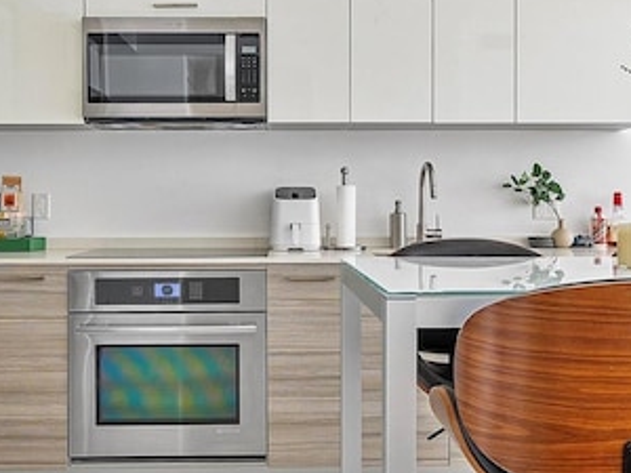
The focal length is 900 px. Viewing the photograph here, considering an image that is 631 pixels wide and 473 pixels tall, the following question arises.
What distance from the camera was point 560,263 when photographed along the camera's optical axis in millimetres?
2245

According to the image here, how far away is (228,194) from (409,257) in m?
1.71

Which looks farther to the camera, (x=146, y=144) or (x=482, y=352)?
(x=146, y=144)

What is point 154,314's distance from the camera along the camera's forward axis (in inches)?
135

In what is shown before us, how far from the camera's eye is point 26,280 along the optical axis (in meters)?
3.39

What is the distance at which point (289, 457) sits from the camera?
11.3 ft

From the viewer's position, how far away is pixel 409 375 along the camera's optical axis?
1.56 metres

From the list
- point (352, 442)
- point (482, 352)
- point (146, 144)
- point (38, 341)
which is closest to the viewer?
point (482, 352)

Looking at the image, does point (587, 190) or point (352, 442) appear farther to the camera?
point (587, 190)

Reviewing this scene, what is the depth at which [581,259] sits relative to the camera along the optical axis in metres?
2.44

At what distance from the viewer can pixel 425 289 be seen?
1.58 metres

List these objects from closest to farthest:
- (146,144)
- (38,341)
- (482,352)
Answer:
1. (482,352)
2. (38,341)
3. (146,144)

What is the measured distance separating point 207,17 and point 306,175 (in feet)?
2.78

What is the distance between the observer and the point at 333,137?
406 cm

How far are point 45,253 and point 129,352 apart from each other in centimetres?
68

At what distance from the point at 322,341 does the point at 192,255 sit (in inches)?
24.8

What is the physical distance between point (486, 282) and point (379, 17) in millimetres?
2224

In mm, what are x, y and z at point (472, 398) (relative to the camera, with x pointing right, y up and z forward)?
(250, -259, 1458)

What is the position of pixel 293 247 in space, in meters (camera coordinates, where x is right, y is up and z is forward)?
(-0.09, -0.04, 3.77)

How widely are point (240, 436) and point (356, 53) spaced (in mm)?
1596

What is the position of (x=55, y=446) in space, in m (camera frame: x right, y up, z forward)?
(-0.98, -0.79, 3.40)

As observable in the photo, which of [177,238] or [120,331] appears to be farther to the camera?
[177,238]

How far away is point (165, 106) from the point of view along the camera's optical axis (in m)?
3.65
